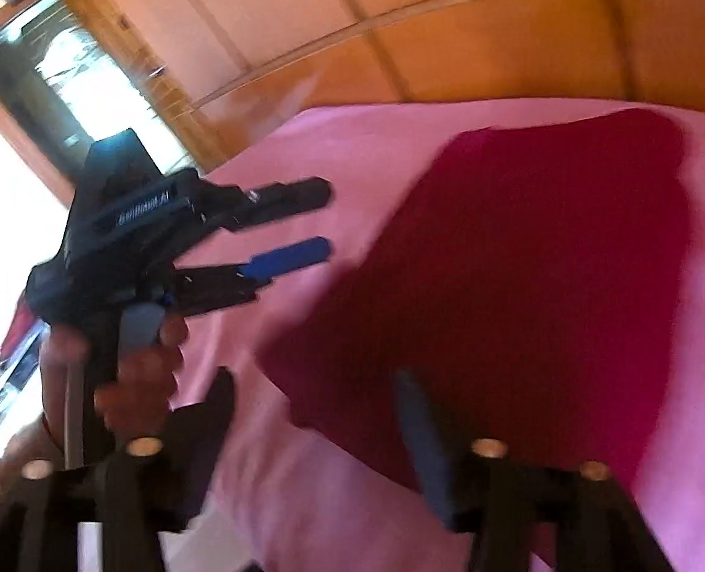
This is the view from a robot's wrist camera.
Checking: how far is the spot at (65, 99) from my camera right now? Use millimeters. about 2026 mm
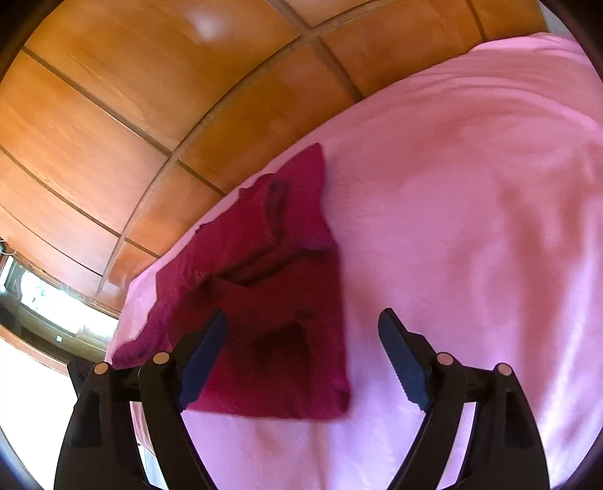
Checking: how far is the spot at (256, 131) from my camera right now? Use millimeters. about 445 mm
